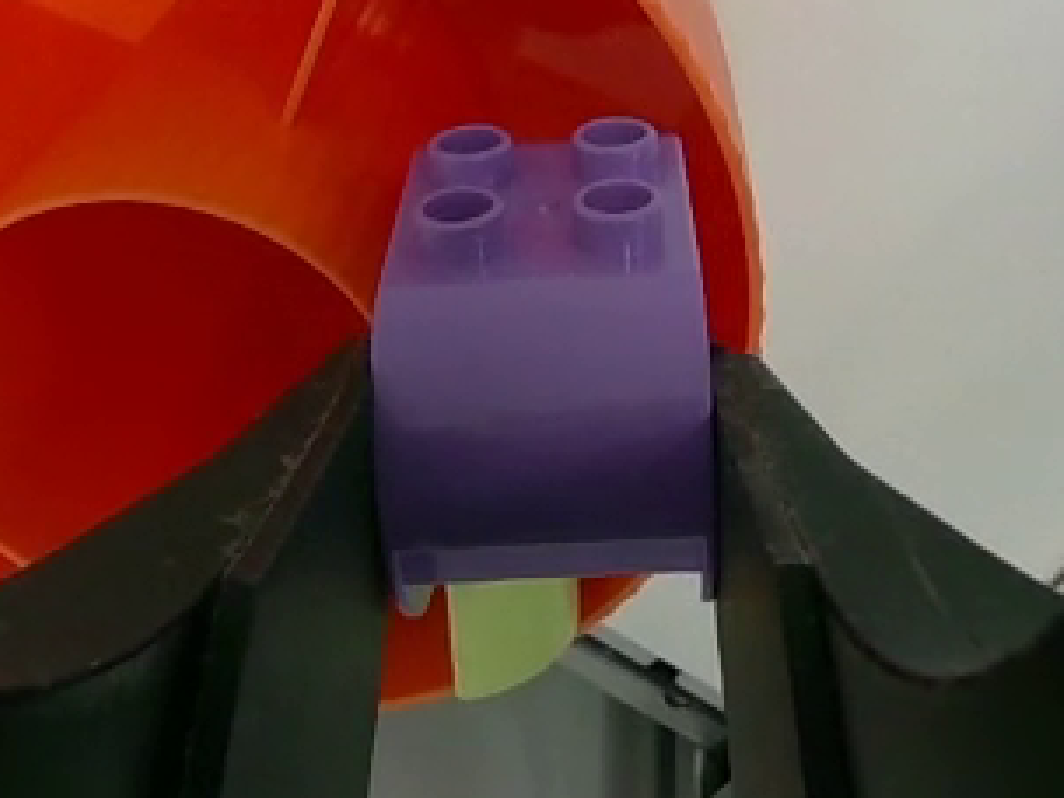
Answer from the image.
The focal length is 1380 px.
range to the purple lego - 0.134m
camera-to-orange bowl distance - 0.223m
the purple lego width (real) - 0.032m
